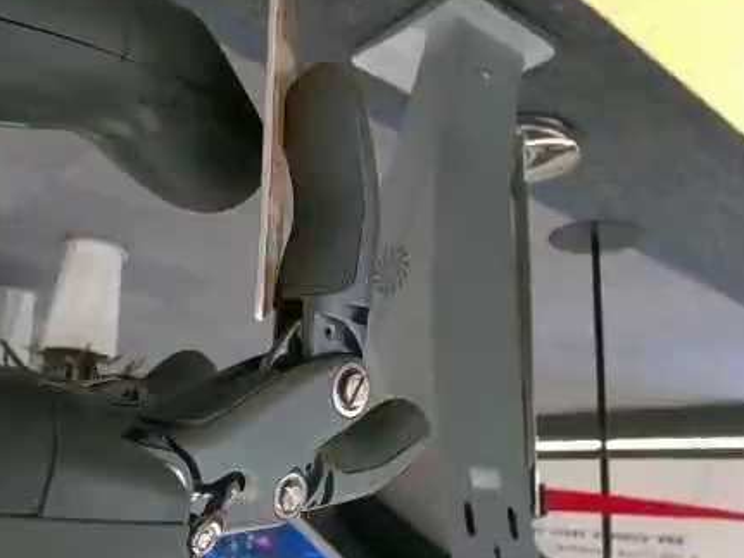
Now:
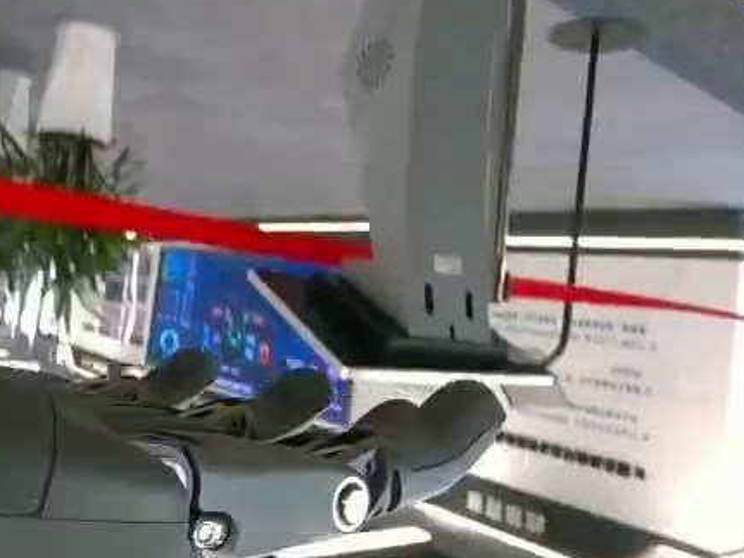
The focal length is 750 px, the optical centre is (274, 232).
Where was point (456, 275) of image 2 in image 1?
[495, 491]
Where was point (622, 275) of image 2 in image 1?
[650, 481]
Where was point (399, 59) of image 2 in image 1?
[416, 266]
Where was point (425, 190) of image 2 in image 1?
[455, 399]
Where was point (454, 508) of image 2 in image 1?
out of view
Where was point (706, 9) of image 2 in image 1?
[700, 208]
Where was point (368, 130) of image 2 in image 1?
[389, 337]
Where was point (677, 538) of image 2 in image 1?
out of view
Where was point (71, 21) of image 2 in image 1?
[79, 238]
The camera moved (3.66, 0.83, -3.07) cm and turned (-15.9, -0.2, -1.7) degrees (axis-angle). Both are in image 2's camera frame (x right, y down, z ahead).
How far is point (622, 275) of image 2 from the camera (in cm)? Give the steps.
Match in image 1: (650, 481)
Lens distortion: small
Corrected for the turn = (650, 481) rotated by (15.9, 0.2, 1.7) degrees = (629, 275)
Parallax in x = 629 − 622 = 7 px, too small to triangulate
Estimated depth ≈ 536.2 cm
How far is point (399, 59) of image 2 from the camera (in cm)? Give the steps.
Match in image 1: (416, 266)
Lens distortion: small
Corrected for the turn = (416, 266) rotated by (15.9, 0.2, 1.7) degrees = (424, 59)
Parallax in x = 424 − 399 = 25 px
Pixels from centre = 424 − 274 = 150 px
Depth = (focal length × move right − pixels from centre × move ahead) ÷ parallax = (750 × 3.66 − 150 × (-3.07)) ÷ 25 = (2745 − (-460.5)) ÷ 25 = 3205.5 ÷ 25 = 128.2 cm
